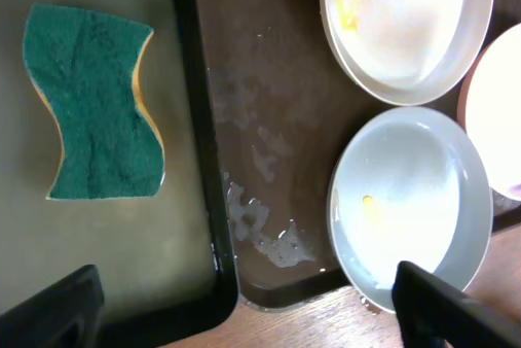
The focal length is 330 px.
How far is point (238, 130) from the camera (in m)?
0.27
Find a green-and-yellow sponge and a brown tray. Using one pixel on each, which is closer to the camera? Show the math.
Green-and-yellow sponge: pixel (82, 44), depth ≈ 19.8 cm
Brown tray: pixel (293, 109), depth ≈ 28.2 cm
Compare the depths: 19.8 < 28.2
Closer: green-and-yellow sponge
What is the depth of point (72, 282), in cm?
8.1
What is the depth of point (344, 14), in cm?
28.1
